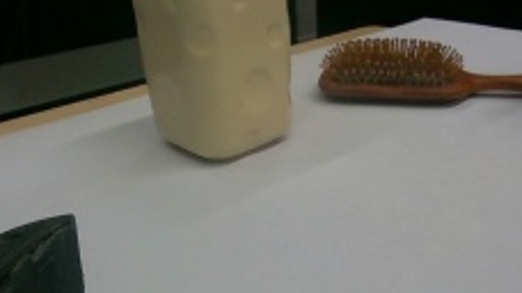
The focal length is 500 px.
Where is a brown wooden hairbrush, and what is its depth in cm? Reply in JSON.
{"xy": [381, 69], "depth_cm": 42.0}
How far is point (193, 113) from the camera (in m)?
0.321
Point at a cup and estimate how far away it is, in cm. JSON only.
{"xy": [211, 14], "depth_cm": 28.6}
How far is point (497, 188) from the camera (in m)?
0.299
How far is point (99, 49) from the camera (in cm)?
170.5
